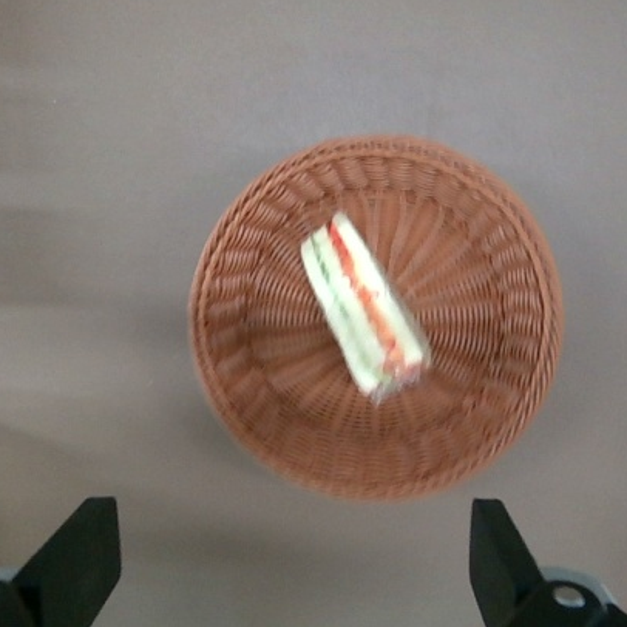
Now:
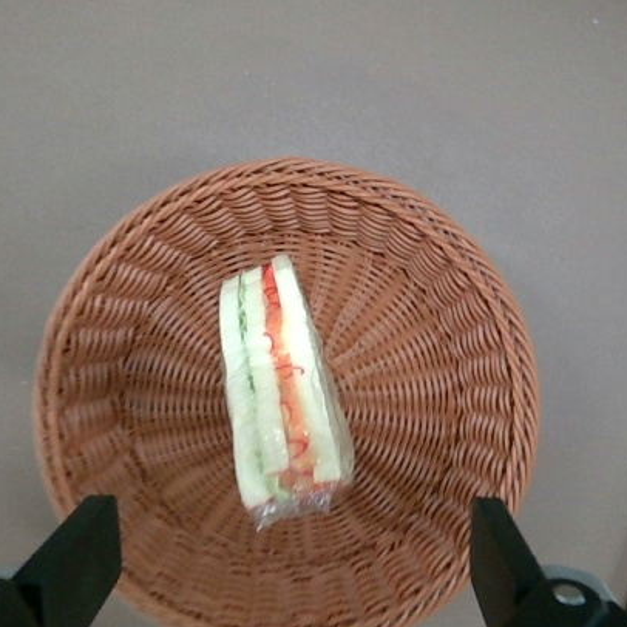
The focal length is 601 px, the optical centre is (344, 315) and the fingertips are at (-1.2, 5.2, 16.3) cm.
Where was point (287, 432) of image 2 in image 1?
[379, 337]
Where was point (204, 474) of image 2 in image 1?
[324, 386]
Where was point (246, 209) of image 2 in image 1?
[303, 186]
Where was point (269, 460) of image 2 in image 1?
[372, 359]
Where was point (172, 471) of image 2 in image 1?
[300, 390]
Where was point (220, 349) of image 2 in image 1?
[312, 294]
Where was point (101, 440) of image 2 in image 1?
[246, 380]
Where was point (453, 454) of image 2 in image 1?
[503, 327]
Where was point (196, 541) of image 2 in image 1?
[331, 434]
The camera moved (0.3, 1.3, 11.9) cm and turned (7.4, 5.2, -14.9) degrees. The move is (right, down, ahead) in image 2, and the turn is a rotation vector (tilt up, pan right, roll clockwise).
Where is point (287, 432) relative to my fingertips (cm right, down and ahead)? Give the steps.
In image 1: (379, 337)
Lens distortion: small
Corrected for the turn = (379, 337) rotated by (-7.4, -5.2, 14.9) degrees = (308, 416)
Shift in x = 308 − 287 = 21 px
Pixels from centre = 308 − 344 = -36 px
Depth = (focal length × move right − pixels from centre × move ahead) / shift = (601 × 0.3 − (-36) × 11.9) / 21 = (180.3 − (-428.4)) / 21 = 608.7 / 21 = 29.0 cm
Right of the camera = (x − centre x) × depth / focal length = (287 − 344) × 29.0 / 601 = -2.8 cm
Down from the camera = (y − centre y) × depth / focal length = (432 − 315) × 29.0 / 601 = 5.6 cm
Offset = (right, down, depth) − fingertips = (-2.8, 5.6, 29.0) − (-1.2, 5.2, 16.3) = (-1.6, 0.4, 12.7) cm
Would the fingertips close on that exact spot? no
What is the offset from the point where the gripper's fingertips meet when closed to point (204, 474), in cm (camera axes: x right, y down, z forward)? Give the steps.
In image 1: (324, 386)
Lens distortion: small
Corrected for the turn = (324, 386) rotated by (-7.4, -5.2, 14.9) degrees = (240, 451)
Shift in x = 240 − 204 = 36 px
Pixels from centre = 240 − 344 = -104 px
Depth = (focal length × move right − pixels from centre × move ahead) / shift = (601 × 0.3 − (-104) × 11.9) / 36 = (180.3 − (-1237.6)) / 36 = 1417.9 / 36 = 39.4 cm
Right of the camera = (x − centre x) × depth / focal length = (204 − 344) × 39.4 / 601 = -9.2 cm
Down from the camera = (y − centre y) × depth / focal length = (474 − 315) × 39.4 / 601 = 10.4 cm
Offset = (right, down, depth) − fingertips = (-9.2, 10.4, 39.4) − (-1.2, 5.2, 16.3) = (-8.0, 5.2, 23.1) cm
Would the fingertips close on that exact spot? no
